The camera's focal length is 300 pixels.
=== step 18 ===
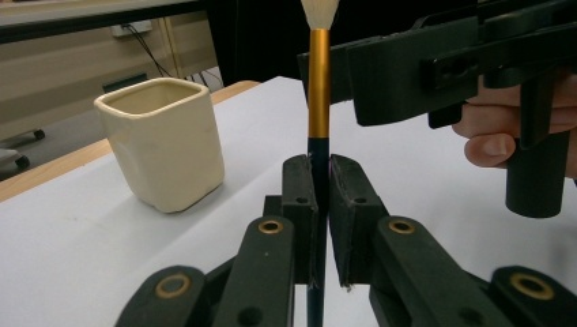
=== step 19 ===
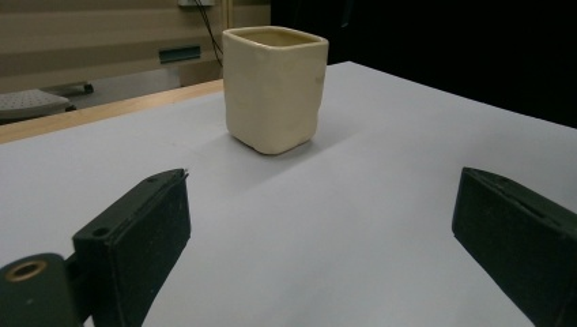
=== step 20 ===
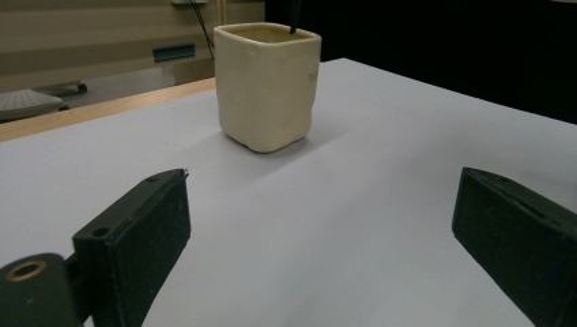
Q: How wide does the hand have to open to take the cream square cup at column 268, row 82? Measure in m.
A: 0.097 m
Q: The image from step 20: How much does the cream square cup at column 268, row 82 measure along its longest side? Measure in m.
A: 0.136 m
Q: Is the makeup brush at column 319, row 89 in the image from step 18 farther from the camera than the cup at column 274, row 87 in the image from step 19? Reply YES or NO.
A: NO
